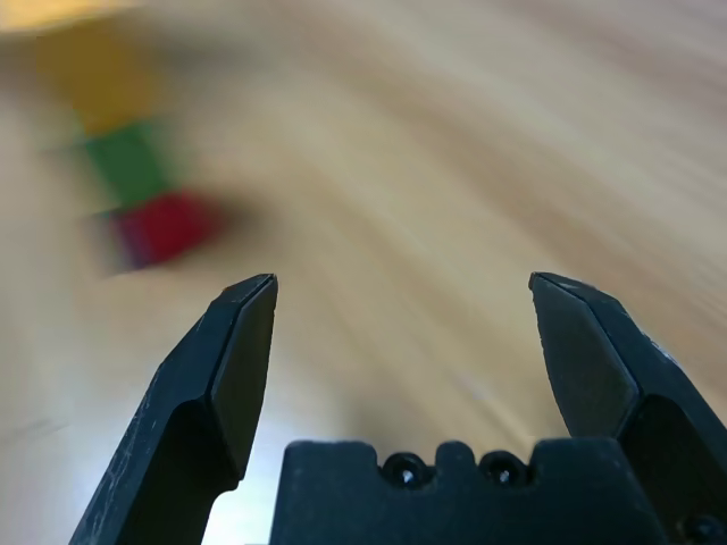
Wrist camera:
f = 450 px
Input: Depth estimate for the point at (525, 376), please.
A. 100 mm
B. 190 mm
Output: B.
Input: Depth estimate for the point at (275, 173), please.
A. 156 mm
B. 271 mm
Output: B.
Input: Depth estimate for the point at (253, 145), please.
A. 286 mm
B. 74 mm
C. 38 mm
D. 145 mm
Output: A.
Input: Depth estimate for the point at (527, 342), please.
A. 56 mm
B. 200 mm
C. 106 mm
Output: B.
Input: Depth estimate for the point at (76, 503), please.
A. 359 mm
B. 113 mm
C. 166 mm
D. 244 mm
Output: C.
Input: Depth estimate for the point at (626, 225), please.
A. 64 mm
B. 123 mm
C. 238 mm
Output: C.
